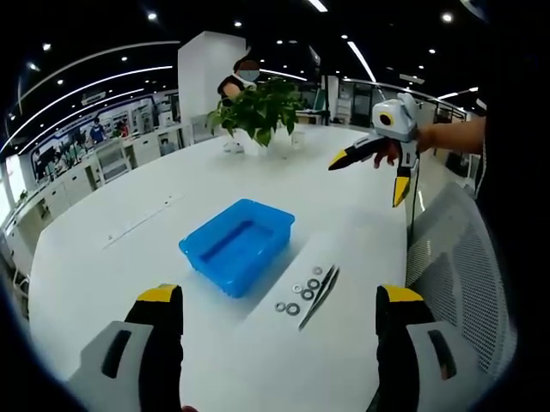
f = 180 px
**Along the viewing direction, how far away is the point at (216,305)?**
Maybe 21.8 cm.

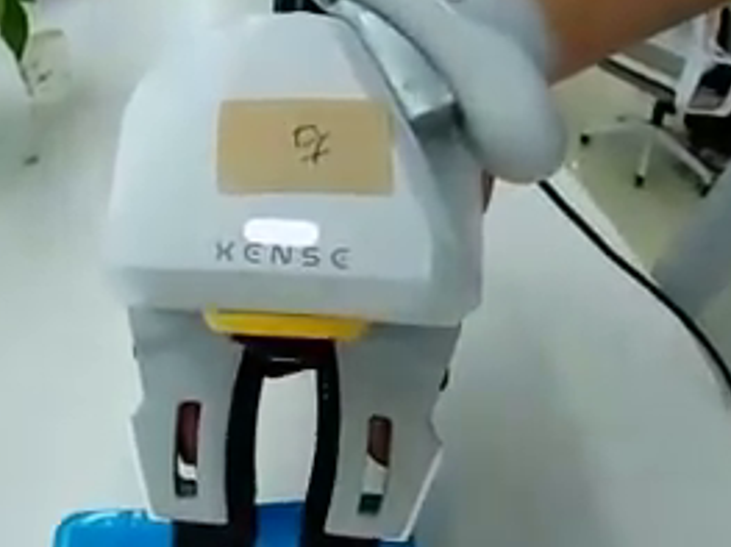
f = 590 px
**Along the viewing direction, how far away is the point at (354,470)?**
Maybe 14.4 cm.

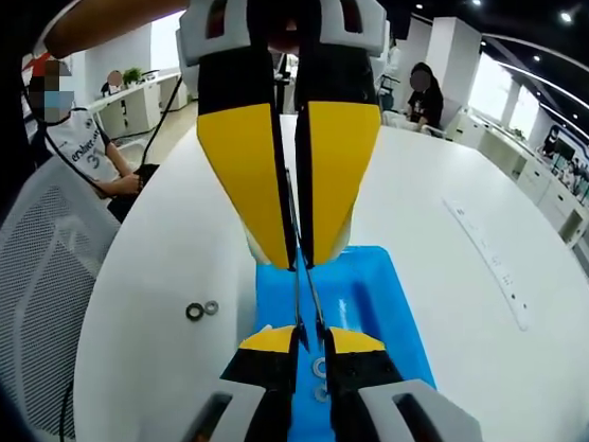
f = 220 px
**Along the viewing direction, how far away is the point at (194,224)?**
Maybe 28.2 cm.

